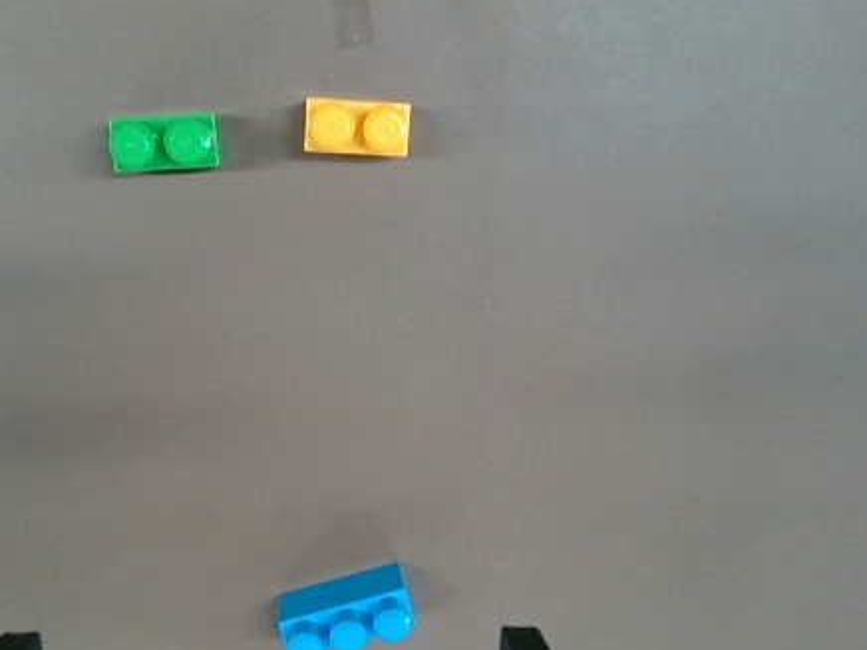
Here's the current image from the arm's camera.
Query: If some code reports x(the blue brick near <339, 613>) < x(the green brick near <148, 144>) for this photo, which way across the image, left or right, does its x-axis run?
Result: left
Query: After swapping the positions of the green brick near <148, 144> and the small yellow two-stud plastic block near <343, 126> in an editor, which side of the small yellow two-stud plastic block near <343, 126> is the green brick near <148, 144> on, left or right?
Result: right
